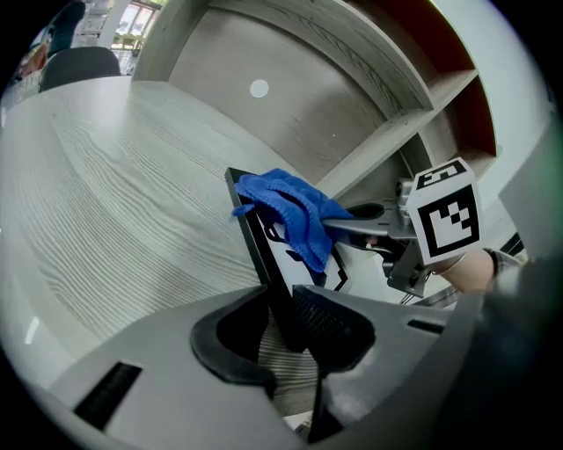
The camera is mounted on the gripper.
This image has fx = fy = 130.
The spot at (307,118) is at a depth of 0.288 meters.
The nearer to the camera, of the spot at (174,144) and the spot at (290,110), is the spot at (174,144).
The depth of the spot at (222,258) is 0.101 meters.
